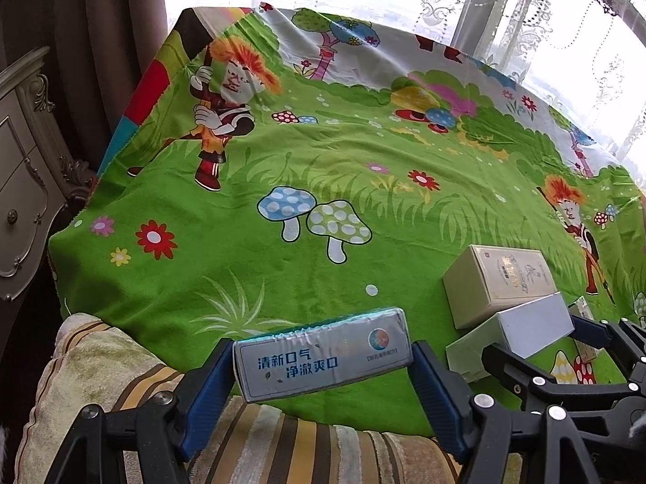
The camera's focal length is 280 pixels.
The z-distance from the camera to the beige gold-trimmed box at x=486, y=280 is 177 mm.
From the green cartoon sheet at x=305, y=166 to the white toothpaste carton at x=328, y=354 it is 232 mm.
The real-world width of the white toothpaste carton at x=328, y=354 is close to 25 mm.
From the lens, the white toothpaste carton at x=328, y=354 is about 103 mm away.
